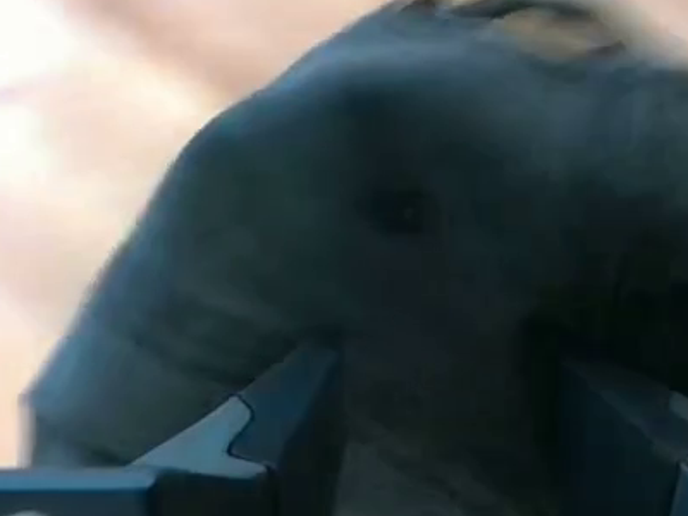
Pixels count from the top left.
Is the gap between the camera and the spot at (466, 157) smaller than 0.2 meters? yes
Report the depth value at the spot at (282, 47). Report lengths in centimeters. 14.1 centimeters
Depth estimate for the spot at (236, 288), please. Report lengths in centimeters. 11.5 centimeters
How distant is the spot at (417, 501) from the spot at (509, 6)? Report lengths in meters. 0.107 meters
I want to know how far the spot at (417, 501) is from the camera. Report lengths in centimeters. 11.4 centimeters
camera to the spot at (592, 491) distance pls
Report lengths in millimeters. 77 millimeters
